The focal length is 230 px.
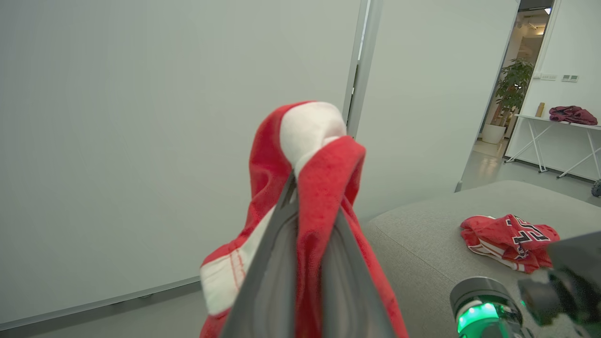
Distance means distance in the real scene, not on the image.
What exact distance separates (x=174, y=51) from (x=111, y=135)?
0.703 ft

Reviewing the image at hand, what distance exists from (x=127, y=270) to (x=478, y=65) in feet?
5.090

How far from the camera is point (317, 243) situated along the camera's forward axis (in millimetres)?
68

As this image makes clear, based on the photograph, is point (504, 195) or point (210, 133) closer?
point (210, 133)

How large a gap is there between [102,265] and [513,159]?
4.839 m

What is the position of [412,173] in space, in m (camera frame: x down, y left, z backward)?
(0.059, -0.523, -1.071)

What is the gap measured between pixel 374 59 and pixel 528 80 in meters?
4.167

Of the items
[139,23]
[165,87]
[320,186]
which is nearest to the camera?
[320,186]

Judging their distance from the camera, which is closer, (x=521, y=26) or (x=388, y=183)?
(x=388, y=183)

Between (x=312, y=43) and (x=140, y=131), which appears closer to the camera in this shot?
(x=140, y=131)

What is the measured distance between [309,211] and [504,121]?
5.193 metres

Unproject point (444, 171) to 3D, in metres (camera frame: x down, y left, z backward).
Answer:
(0.055, -0.777, -1.227)

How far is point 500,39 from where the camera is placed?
42.90 inches

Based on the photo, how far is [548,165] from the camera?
3076 millimetres

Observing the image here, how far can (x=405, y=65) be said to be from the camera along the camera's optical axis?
81.7 centimetres

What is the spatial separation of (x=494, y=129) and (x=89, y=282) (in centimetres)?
536.3

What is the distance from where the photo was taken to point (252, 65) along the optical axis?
1.817 feet

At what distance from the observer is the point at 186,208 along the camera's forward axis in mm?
582

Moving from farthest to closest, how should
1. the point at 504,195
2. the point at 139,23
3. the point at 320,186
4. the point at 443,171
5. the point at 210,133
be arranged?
1. the point at 443,171
2. the point at 504,195
3. the point at 210,133
4. the point at 139,23
5. the point at 320,186

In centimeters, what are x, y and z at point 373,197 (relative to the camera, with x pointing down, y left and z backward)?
(15.6, -31.3, -98.2)

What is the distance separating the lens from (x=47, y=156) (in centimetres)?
40.7

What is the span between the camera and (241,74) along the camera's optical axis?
0.546 meters

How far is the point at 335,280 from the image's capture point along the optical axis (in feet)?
0.201
